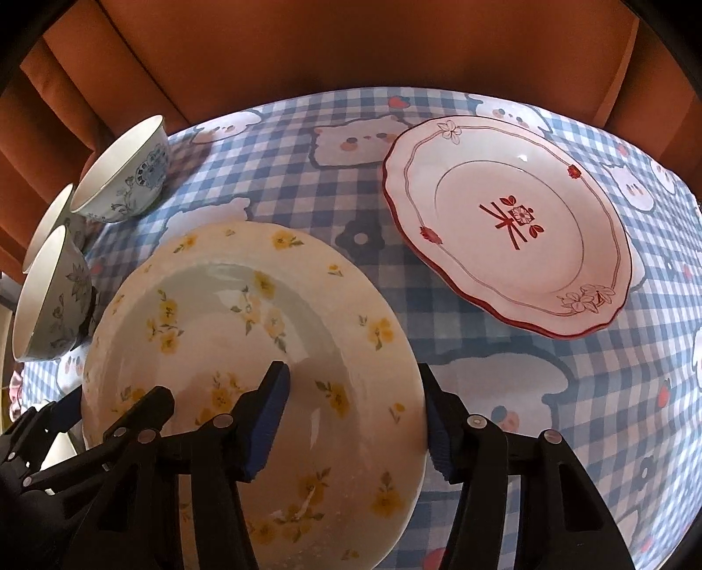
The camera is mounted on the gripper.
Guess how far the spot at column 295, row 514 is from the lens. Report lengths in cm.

9.2 centimeters

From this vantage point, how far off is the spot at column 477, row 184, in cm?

16.2 centimeters

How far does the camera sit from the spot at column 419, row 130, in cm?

15.5 centimeters

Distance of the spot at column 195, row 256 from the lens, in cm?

12.9 centimeters

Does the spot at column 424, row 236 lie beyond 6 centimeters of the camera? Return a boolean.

true

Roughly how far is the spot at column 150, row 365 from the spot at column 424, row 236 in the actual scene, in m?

0.169 meters

